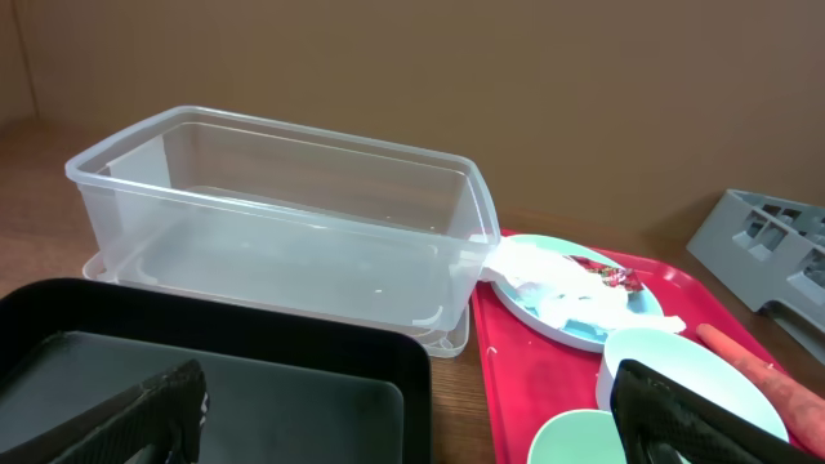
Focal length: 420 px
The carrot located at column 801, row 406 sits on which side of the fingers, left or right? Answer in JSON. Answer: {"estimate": "right"}
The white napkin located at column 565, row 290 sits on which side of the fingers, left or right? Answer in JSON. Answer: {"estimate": "right"}
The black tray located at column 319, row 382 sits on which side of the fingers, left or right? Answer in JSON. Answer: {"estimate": "left"}
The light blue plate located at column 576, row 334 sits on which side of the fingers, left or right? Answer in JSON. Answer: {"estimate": "right"}
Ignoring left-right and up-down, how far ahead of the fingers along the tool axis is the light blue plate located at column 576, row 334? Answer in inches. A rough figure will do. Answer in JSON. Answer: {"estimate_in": 9}
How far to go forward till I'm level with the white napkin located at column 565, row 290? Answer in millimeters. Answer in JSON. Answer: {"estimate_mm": 252}
